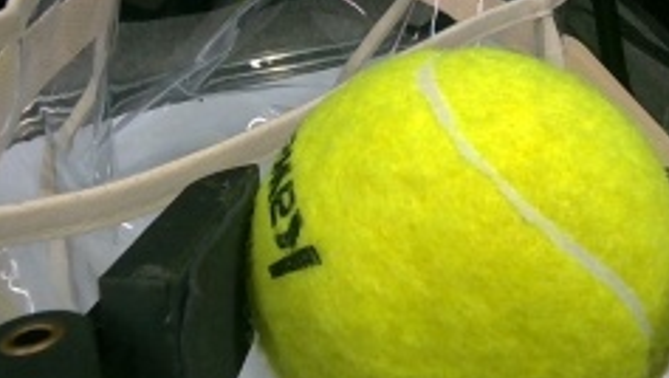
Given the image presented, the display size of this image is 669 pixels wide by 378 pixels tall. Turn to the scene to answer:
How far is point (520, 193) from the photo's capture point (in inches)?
2.72

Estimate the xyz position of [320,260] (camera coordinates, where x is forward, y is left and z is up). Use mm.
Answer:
(77, 1, -9)

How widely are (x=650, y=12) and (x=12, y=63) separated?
1.56 meters

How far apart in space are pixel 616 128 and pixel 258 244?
5.1 centimetres

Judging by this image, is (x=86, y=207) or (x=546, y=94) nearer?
(x=546, y=94)

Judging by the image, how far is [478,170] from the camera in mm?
70

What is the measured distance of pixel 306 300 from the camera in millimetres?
78

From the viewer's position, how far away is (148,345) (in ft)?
0.23

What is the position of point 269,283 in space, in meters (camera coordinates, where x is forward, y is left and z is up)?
(0.084, 0.008, -0.013)

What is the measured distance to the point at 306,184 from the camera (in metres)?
0.08

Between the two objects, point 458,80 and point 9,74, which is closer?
point 458,80

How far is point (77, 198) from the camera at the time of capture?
5.35 inches

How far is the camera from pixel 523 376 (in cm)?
6.9

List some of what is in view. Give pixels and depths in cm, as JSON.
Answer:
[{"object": "fuzzy felt tennis ball", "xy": [475, 269], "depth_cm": 6.9}]

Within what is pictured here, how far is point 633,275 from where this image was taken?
0.231 ft

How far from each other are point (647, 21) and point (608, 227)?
1680mm

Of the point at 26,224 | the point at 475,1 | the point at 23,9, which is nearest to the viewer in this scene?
the point at 26,224

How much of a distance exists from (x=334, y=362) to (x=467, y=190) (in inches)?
1.05
